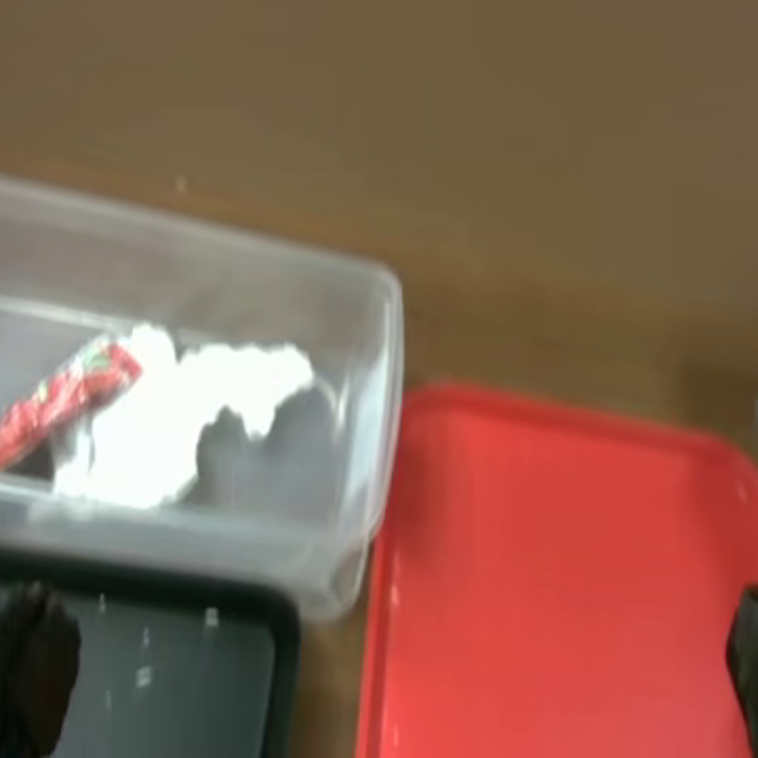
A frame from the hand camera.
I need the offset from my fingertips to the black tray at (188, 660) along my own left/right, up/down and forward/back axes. Left 11.4 cm, down 21.9 cm, forward 18.8 cm.
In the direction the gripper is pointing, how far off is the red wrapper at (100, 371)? Around 30.5 cm.
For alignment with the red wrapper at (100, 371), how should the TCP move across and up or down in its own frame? Left 18.6 cm, down 10.5 cm.
